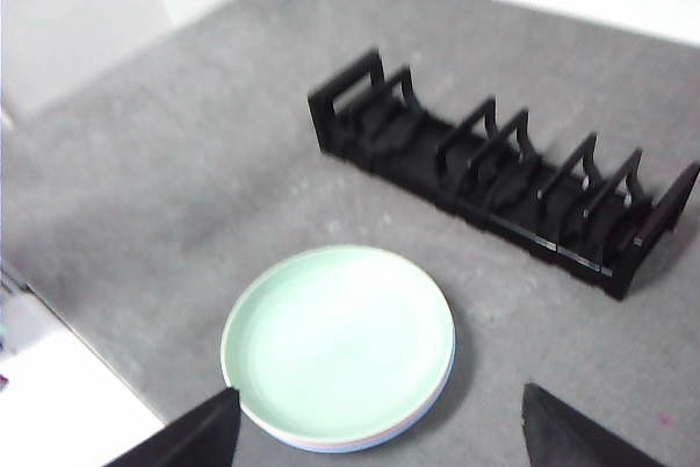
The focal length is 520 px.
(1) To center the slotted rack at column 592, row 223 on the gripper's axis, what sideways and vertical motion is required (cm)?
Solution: 18.9 centimetres right and 5.3 centimetres down
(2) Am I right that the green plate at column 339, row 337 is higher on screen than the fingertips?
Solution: yes
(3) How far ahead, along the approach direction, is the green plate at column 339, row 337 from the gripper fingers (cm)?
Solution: approx. 33.3 centimetres
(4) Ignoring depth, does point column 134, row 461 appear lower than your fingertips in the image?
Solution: yes
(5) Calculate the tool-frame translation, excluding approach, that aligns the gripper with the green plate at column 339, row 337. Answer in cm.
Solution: 3.9 centimetres left and 15.8 centimetres down
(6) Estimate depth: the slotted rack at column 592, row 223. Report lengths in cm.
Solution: approx. 46.9 centimetres
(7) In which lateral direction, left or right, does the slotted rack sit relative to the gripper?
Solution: right
